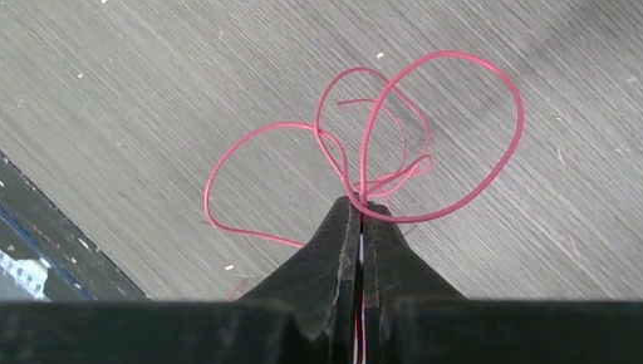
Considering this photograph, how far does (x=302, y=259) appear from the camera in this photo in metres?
0.10

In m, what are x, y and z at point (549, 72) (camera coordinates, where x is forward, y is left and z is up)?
(0.224, -0.098, 0.047)

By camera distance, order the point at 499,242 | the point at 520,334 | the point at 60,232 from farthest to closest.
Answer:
the point at 60,232
the point at 499,242
the point at 520,334

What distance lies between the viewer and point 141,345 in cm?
3.4

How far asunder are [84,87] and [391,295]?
33.7 cm

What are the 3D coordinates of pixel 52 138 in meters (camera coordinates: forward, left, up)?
(0.407, 0.193, 0.032)

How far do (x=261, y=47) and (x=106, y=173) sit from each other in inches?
6.88

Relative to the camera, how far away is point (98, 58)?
34.7cm

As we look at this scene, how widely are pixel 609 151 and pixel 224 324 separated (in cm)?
23.4

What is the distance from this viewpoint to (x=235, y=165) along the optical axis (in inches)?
13.21

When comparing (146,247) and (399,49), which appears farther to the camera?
(146,247)

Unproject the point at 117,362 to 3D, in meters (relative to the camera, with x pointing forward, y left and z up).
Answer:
(0.034, 0.012, -0.011)

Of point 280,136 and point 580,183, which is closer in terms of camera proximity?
point 580,183

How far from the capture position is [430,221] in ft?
0.94

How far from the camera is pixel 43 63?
0.37m

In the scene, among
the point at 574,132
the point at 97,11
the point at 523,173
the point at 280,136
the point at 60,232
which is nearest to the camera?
the point at 574,132

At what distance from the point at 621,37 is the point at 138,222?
33.3cm

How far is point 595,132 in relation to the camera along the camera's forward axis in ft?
0.74

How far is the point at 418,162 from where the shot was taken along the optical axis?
10.61 inches

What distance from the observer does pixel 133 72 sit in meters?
0.34

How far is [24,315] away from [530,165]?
24.1cm

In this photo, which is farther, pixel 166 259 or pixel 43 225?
pixel 43 225

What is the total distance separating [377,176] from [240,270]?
0.448 ft
